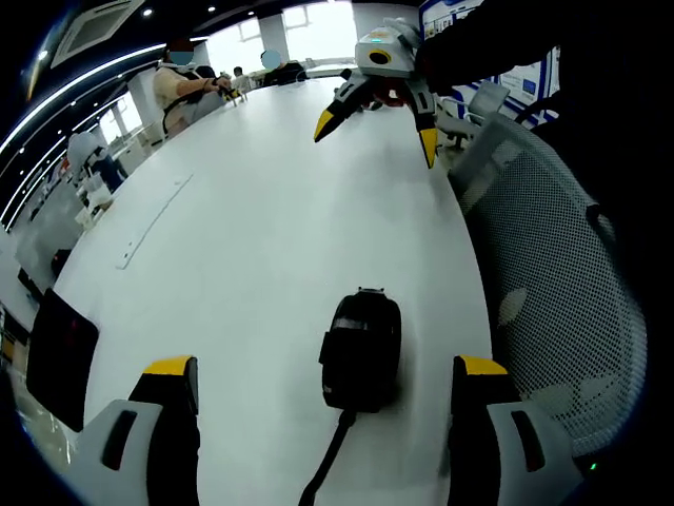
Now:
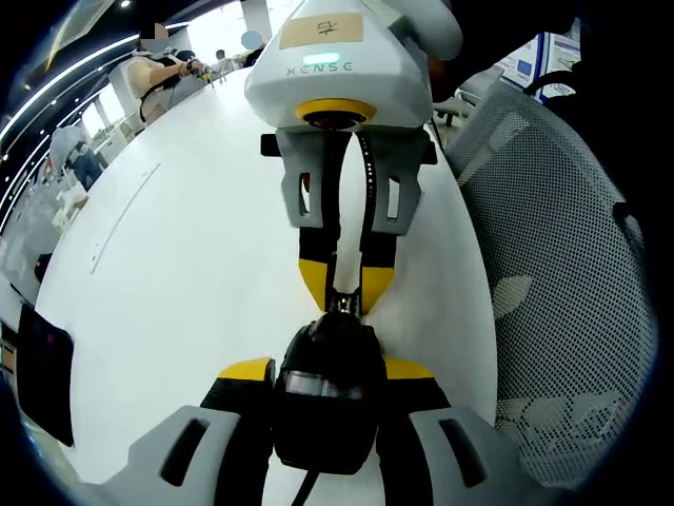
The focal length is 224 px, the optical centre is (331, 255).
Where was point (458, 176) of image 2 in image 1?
[460, 197]
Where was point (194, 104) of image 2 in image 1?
[217, 121]
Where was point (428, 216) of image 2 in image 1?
[432, 231]
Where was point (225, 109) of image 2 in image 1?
[251, 129]
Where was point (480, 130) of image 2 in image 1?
[479, 156]
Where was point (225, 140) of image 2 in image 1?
[256, 159]
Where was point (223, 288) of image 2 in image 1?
[265, 283]
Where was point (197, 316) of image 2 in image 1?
[240, 306]
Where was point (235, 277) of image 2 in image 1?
[275, 275]
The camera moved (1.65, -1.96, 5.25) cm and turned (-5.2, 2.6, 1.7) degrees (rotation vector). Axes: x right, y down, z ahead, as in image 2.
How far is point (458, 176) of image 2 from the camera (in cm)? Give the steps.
Match in image 1: (460, 197)
Lens distortion: too large to triangulate
Estimated depth ~ 27.8 cm
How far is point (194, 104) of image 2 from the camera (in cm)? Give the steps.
Match in image 1: (217, 121)
Lens distortion: too large to triangulate
Estimated depth ~ 69.2 cm
